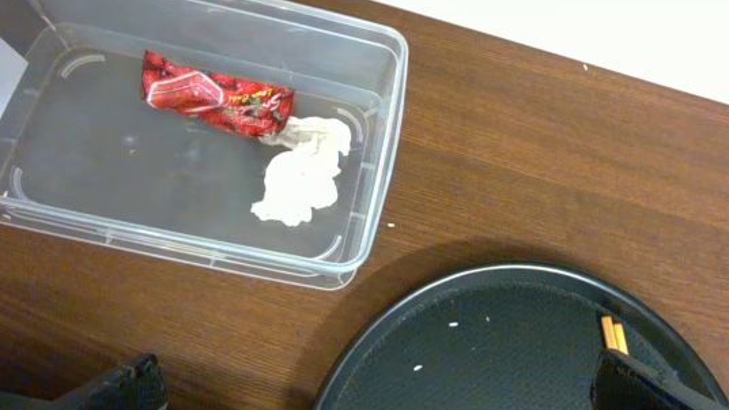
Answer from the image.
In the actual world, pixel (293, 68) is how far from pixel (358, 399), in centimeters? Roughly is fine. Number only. 29
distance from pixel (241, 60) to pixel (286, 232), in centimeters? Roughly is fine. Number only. 17
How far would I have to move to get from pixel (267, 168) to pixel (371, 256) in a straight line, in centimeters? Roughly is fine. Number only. 11
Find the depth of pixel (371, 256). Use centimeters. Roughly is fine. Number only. 38
